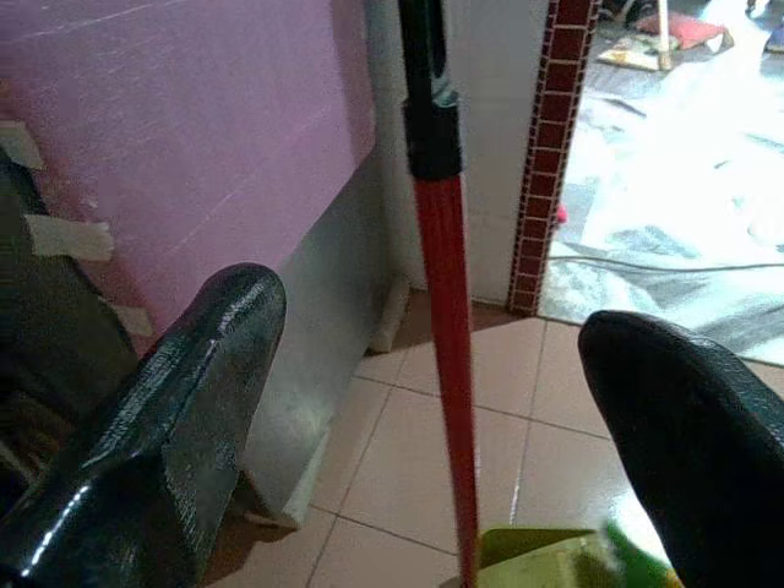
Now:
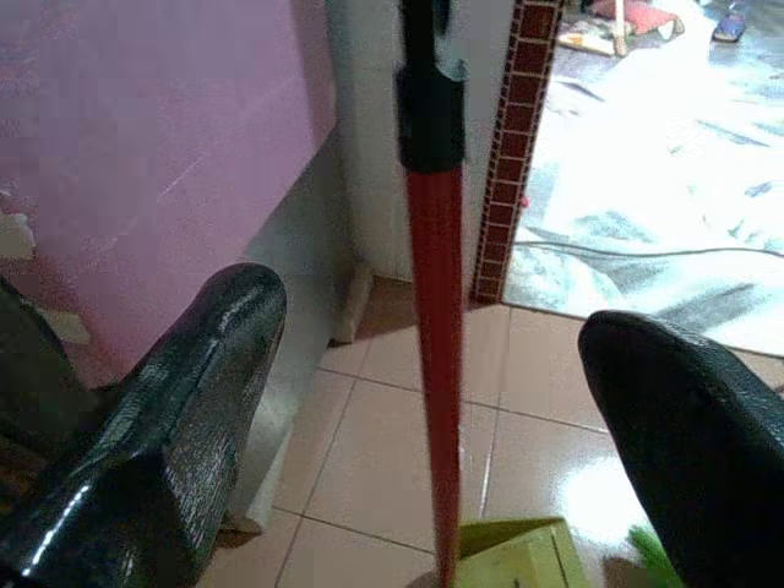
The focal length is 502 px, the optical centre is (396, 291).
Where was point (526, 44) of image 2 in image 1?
[556, 65]
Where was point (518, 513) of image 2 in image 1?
[548, 522]
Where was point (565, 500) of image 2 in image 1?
[597, 512]
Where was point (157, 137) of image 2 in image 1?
[214, 158]
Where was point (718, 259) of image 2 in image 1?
[764, 274]
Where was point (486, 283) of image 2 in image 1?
[522, 296]
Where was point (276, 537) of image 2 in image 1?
[311, 534]
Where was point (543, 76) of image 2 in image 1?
[574, 95]
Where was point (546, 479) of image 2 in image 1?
[578, 490]
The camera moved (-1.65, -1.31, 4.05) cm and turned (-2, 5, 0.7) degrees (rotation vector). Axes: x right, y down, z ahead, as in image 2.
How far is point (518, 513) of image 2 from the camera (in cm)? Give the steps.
Same point in image 1: (548, 522)
Lens distortion: small
With the camera's turn undone = (548, 522) rotated by (2, -5, -0.7) degrees = (502, 495)
Disparity in y = 495 - 513 = -18 px
Pixels from centre = 495 - 291 = 204 px
Depth = (focal length × move down - pixels from centre × move ahead) / disparity = (502 × (-1.31) - 204 × 4.05) / (-18) = (-657.62 - 826.2) / (-18) = -1483.82 / (-18) = 82.4 cm
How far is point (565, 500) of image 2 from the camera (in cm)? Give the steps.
Same point in image 1: (597, 512)
Lens distortion: small
With the camera's turn undone = (597, 512) rotated by (2, -5, -0.7) degrees = (548, 483)
Disparity in x = 548 - 565 = -17 px
Pixels from centre = 548 - 396 = 152 px
Depth = (focal length × move right - pixels from centre × move ahead) / disparity = (502 × (-1.65) - 152 × 4.05) / (-17) = (-828.3 - 615.6) / (-17) = -1443.9 / (-17) = 84.9 cm
